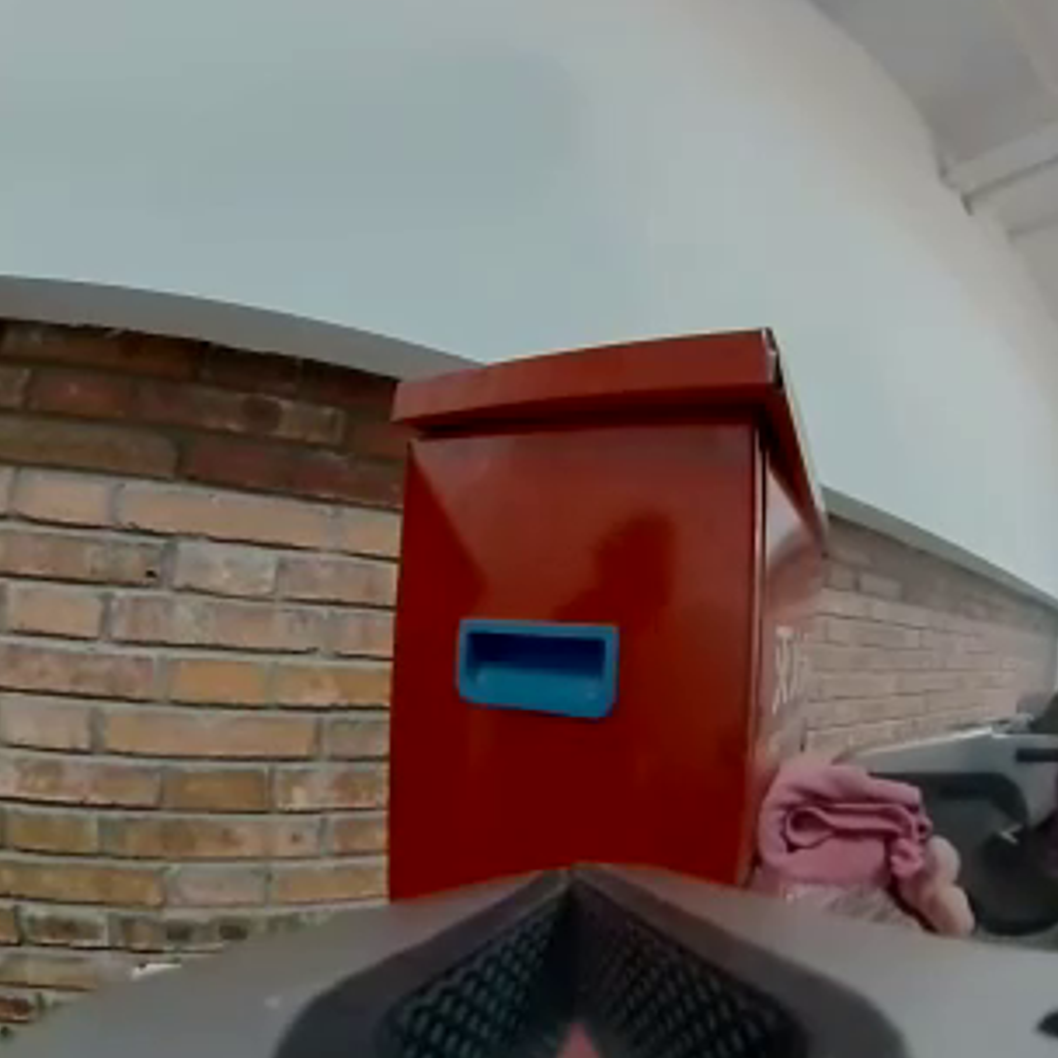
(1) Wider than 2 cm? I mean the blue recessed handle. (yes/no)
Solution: Yes.
